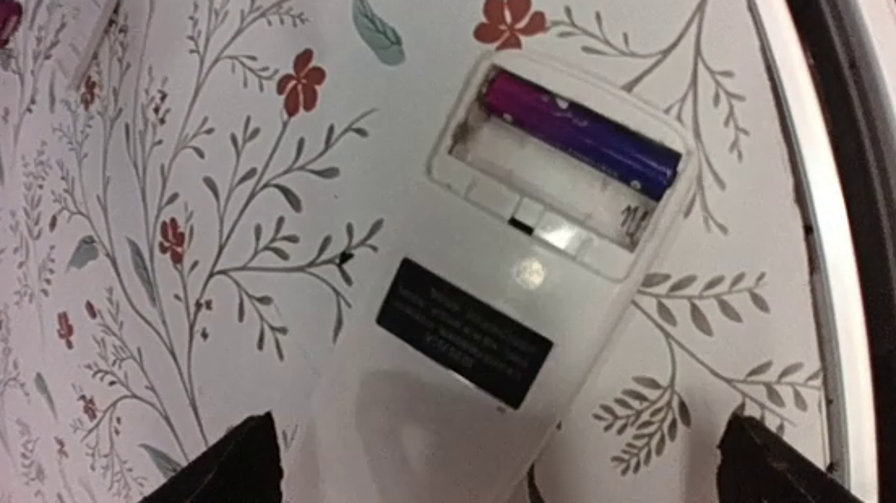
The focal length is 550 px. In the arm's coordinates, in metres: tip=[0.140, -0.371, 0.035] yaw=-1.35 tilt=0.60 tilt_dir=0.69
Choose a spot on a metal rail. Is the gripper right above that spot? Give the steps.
Metal rail: at (893, 197)
Spot straight below the gripper: (519, 428)
Error right in the picture ≈ 0.083 m
Error up in the picture ≈ 0.047 m
Picture right, in the arm's axes = (cos(yaw), sin(yaw)) = (cos(-1.35), sin(-1.35)) = (0.219, -0.976)
Picture up, in the arm's axes = (-sin(yaw), cos(yaw)) = (0.976, 0.219)
Move = error right * picture right + error up * picture up = 0.083 * (0.219, -0.976) + 0.047 * (0.976, 0.219) = (0.064, -0.071) m
Target = tip + move = (0.140, -0.371) + (0.064, -0.071) = (0.204, -0.442) m
Distance to move = sqrt(0.064^2 + (-0.071)^2) = 0.096 m
Lined up (within 0.02 m)? 0.096 >= 0.02, so no
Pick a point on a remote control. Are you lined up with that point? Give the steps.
Remote control: at (520, 262)
Spot straight below the gripper: (519, 428)
Error right in the picture ≈ 0.000 m
Error up in the picture ≈ 0.036 m
Picture right, in the arm's axes = (cos(yaw), sin(yaw)) = (cos(-1.35), sin(-1.35)) = (0.219, -0.976)
Picture up, in the arm's axes = (-sin(yaw), cos(yaw)) = (0.976, 0.219)
Move = error right * picture right + error up * picture up = 0.000 * (0.219, -0.976) + 0.036 * (0.976, 0.219) = (0.035, 0.008) m
Target = tip + move = (0.140, -0.371) + (0.035, 0.008) = (0.175, -0.363) m
Distance to move = sqrt(0.035^2 + 0.008^2) = 0.036 m
Lined up (within 0.02 m)? 0.036 >= 0.02, so no
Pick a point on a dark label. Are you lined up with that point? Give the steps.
Dark label: at (463, 331)
Spot straight below the gripper: (519, 428)
Error right in the picture ≈ -0.012 m
Error up in the picture ≈ 0.020 m
Picture right, in the arm's axes = (cos(yaw), sin(yaw)) = (cos(-1.35), sin(-1.35)) = (0.219, -0.976)
Picture up, in the arm's axes = (-sin(yaw), cos(yaw)) = (0.976, 0.219)
Move = error right * picture right + error up * picture up = -0.012 * (0.219, -0.976) + 0.020 * (0.976, 0.219) = (0.017, 0.016) m
Target = tip + move = (0.140, -0.371) + (0.017, 0.016) = (0.157, -0.355) m
Distance to move = sqrt(0.017^2 + 0.016^2) = 0.023 m
Lined up (within 0.02 m)? 0.023 >= 0.02, so no
